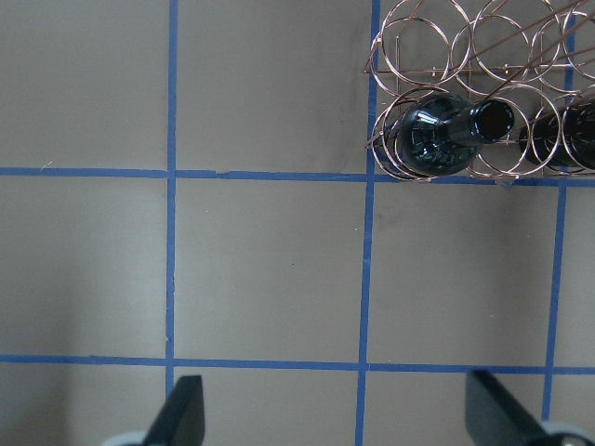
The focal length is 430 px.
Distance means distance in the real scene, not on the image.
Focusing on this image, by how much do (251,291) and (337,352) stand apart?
0.438 ft

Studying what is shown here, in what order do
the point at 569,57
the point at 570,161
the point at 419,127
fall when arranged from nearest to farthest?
the point at 419,127 < the point at 570,161 < the point at 569,57

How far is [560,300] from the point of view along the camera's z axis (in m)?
0.539

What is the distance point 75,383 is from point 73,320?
8.3cm

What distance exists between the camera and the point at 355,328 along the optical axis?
54.2cm

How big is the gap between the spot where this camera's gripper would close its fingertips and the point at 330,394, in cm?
42.2

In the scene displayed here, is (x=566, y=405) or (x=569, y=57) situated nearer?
(x=569, y=57)

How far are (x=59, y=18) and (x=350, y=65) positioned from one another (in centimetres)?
35.4

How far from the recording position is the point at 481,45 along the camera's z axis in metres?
0.518

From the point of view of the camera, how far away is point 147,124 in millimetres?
523

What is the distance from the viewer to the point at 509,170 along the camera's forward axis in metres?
0.495

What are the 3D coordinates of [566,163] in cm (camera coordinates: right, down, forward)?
(26.7, -5.8, 43.4)

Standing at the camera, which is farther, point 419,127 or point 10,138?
point 10,138

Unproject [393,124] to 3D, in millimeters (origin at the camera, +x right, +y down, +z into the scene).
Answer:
(88, -92, 416)

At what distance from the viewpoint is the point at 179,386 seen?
135mm

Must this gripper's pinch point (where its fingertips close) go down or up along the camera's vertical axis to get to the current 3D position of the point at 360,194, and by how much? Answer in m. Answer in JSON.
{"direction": "up", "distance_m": 0.092}

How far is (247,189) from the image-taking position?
1.735 feet

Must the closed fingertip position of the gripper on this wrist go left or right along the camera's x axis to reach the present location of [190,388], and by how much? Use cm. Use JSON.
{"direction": "left", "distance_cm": 4.6}

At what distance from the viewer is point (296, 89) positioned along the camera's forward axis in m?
0.520

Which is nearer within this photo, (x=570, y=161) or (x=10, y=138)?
(x=570, y=161)

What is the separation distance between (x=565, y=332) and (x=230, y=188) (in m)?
0.460

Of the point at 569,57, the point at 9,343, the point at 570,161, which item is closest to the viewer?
the point at 570,161

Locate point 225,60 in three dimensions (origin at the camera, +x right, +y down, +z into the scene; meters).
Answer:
(-0.093, -0.192, 0.517)

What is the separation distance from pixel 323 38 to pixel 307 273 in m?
0.287

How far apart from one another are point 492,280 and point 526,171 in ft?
0.460

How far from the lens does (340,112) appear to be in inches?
20.56

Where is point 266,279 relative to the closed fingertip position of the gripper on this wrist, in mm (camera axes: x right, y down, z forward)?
(-57, 14, 378)
